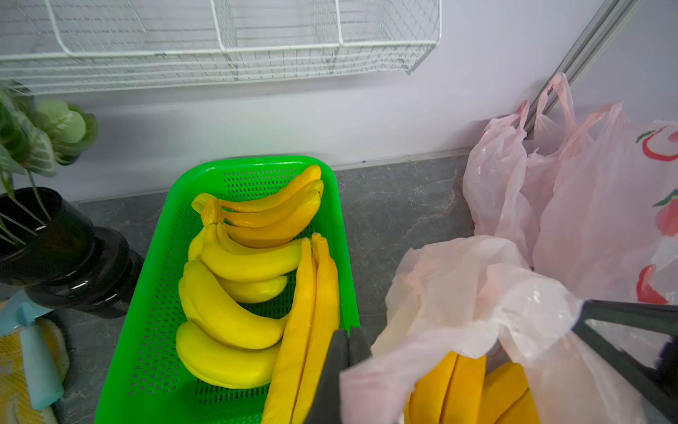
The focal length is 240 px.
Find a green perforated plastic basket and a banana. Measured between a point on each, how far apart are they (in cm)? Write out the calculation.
Green perforated plastic basket: at (152, 390), depth ≈ 27.0 cm
Banana: at (243, 268), depth ≈ 32.0 cm
Difference across the image ≈ 14.6 cm
Depth difference = 32.0 − 27.0 = 5.0 cm
Total distance = √(difference across the image² + depth difference²) = √(14.6² + 5.0²) = 15.4 cm
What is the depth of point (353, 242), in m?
0.457
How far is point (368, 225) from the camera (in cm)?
48.1
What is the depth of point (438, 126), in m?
0.574
